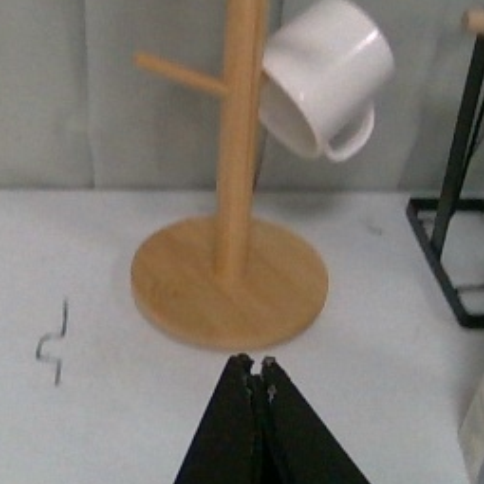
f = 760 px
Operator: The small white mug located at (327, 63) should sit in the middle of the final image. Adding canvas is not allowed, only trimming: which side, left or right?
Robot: Left.
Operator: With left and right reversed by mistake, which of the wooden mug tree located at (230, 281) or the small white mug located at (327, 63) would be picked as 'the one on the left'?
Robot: The small white mug.
